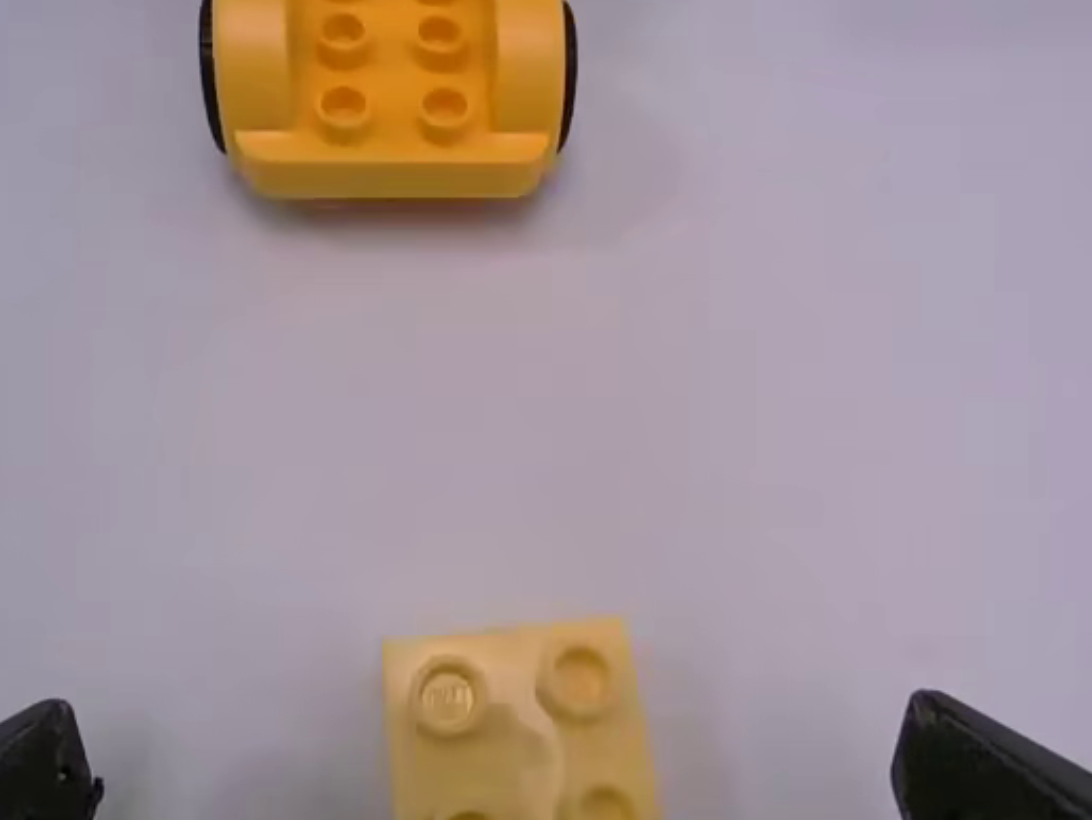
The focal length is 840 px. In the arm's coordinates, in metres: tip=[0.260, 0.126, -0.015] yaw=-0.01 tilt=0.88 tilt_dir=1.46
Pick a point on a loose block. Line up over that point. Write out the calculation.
Loose block: pixel (527, 782)
Going straight down, the gripper lands at: (489, 749)
Offset right in the image ≈ 0.005 m
Offset up in the image ≈ -0.004 m
Image right, in the arm's axes = (cos(yaw), sin(yaw)) = (cos(-0.01), sin(-0.01)) = (1.000, -0.010)
Image up, in the arm's axes = (-sin(yaw), cos(yaw)) = (0.010, 1.000)
Move = offset right × image right + offset up × image up = 0.005 × (1.000, -0.010) + (-0.004) × (0.010, 1.000) = (0.005, -0.004) m
New position = tip + move = (0.260, 0.126) + (0.005, -0.004) = (0.265, 0.122) m
Length of the move = √(0.005² + (-0.004)²) = 0.006 m
Lined up already (within 0.02 m)? 0.006 < 0.02, so yes
